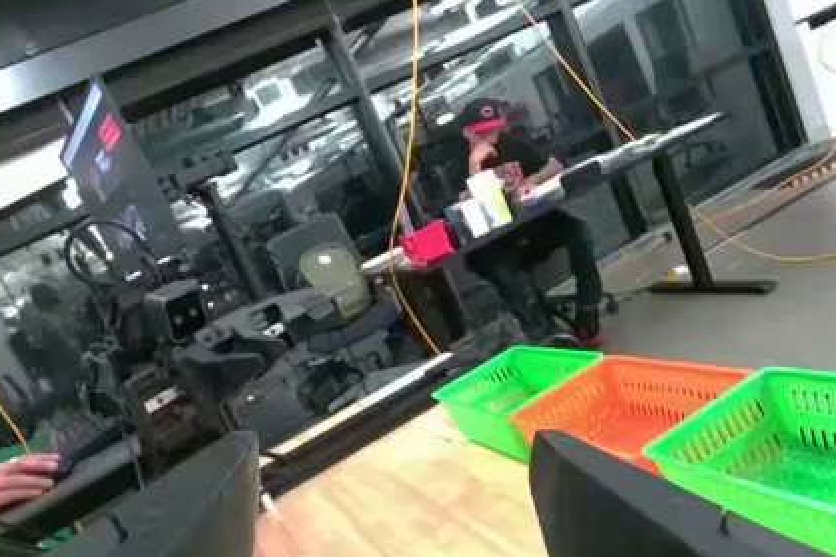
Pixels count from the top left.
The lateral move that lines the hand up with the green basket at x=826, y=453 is 28.3 cm right.
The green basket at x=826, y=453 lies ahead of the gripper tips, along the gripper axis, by 24.8 cm.
